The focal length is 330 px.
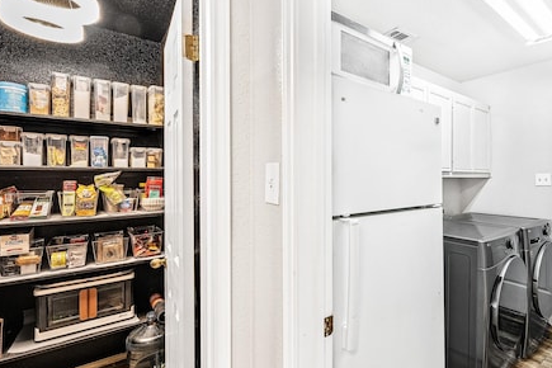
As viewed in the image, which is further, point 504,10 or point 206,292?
point 504,10

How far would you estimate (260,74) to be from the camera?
3.37 feet

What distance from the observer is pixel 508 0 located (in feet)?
5.52

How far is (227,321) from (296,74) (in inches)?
31.3

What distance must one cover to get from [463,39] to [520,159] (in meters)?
1.32

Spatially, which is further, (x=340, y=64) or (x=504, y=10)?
(x=504, y=10)

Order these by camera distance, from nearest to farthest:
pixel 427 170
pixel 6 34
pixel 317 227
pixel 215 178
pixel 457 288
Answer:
pixel 317 227
pixel 215 178
pixel 427 170
pixel 457 288
pixel 6 34

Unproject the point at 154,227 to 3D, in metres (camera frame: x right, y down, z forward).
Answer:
(-0.90, 0.33, 2.58)

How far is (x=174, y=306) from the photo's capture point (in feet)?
4.65

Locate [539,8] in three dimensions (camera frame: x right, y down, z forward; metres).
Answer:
(1.58, -1.05, 1.77)

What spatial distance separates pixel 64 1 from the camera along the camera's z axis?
6.47ft

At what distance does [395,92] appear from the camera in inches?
51.7

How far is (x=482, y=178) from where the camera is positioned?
3040 millimetres

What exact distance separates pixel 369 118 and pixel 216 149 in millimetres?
511

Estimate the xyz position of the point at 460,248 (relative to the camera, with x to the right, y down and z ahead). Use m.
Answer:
(1.05, 0.36, 1.74)

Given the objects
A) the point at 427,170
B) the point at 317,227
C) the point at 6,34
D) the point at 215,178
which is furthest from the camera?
the point at 6,34

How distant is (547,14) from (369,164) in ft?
6.09

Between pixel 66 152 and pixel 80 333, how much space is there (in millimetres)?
1158

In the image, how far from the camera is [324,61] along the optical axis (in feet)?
2.92

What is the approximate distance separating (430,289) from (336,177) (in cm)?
72

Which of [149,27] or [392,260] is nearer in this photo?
[392,260]

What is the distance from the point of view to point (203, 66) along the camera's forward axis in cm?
108

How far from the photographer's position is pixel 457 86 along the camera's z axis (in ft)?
10.5
